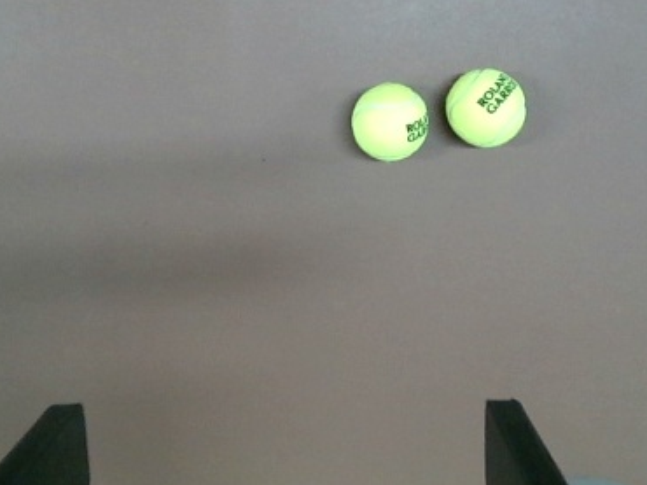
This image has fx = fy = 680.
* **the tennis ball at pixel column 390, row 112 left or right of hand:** Right.
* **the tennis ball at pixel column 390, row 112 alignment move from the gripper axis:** Right 6.5 cm; up 5.8 cm.
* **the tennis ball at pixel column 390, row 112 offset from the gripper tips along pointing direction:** 42.0 cm.
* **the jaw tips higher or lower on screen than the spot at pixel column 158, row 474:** Higher.
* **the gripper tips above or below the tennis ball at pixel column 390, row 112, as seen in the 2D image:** Below.
